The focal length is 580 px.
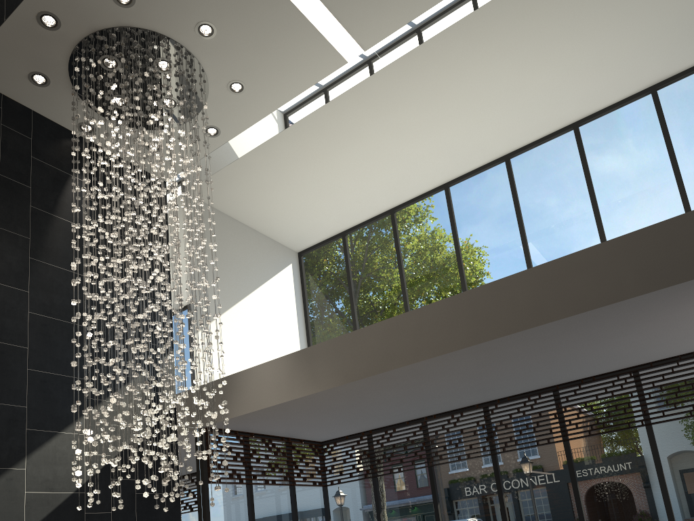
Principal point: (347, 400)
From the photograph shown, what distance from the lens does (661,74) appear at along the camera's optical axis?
651 centimetres

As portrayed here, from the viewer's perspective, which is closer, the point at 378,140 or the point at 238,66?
the point at 238,66

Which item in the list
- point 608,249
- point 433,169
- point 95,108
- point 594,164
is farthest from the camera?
point 433,169

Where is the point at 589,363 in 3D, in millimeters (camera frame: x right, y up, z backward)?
(2485, 387, -5994)

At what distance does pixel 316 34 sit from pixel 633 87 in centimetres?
373

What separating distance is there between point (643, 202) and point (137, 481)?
6.07 metres

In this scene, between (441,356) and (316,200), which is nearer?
(441,356)

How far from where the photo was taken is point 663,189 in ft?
21.2

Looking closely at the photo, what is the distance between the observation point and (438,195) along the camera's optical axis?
8110 millimetres

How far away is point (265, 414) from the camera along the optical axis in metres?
6.55

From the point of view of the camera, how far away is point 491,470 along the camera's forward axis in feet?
23.4

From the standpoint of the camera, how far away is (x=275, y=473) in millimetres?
7658

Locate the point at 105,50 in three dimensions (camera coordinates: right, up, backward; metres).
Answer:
(-2.23, 3.23, -5.39)

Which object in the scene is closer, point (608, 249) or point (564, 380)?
point (608, 249)

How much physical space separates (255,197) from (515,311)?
4.49m

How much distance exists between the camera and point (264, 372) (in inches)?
249

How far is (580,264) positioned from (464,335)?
107 cm

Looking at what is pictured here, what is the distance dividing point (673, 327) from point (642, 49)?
320cm

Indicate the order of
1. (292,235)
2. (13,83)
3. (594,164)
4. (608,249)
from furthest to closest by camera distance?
(292,235) > (594,164) > (13,83) > (608,249)

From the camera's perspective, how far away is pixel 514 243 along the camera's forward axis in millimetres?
7380

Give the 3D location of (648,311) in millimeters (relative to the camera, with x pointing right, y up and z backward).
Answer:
(2397, 714, -4639)

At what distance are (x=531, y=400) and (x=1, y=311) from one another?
5586mm

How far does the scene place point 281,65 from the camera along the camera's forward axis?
5.79 meters
